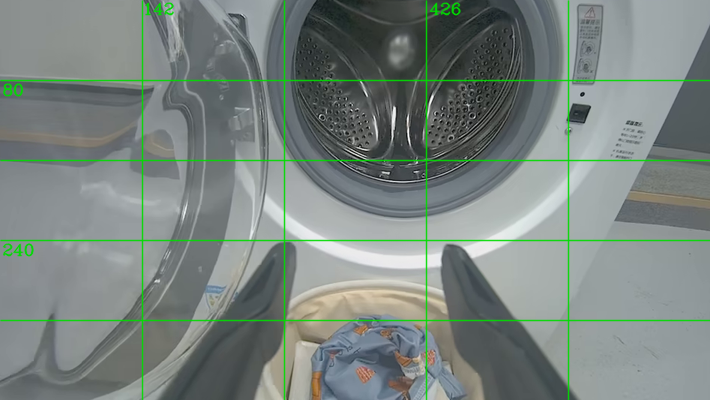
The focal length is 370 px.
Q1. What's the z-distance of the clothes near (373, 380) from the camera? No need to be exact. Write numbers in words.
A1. Forty-three centimetres.

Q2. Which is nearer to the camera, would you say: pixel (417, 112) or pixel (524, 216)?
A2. Pixel (524, 216).

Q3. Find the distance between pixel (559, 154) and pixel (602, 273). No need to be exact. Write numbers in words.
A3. Sixty-six centimetres.

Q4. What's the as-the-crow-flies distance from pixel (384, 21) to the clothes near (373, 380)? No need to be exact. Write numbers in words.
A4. Fifty-eight centimetres.

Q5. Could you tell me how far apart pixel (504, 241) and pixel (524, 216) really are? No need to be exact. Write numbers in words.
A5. Four centimetres.

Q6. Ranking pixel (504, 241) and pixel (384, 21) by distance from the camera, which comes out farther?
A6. Pixel (384, 21).

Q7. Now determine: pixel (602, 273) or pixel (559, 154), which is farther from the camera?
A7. Pixel (602, 273).

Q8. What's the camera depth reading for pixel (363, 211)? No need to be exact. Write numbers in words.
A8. Fifty-two centimetres.

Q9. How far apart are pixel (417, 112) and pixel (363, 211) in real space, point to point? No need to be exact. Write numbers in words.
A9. Thirty-two centimetres.

